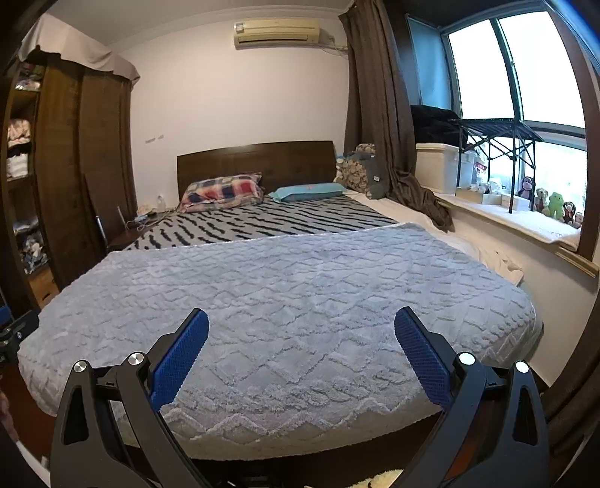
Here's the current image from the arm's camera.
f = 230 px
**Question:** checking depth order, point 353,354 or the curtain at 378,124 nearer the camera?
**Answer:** Point 353,354

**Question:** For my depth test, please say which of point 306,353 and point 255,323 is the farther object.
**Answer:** Point 255,323

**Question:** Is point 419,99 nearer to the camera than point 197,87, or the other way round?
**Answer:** Point 419,99

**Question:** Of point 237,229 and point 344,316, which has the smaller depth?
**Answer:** Point 344,316

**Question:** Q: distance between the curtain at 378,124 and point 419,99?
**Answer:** 48.9 centimetres

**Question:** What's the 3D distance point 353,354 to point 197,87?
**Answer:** 237.8 centimetres

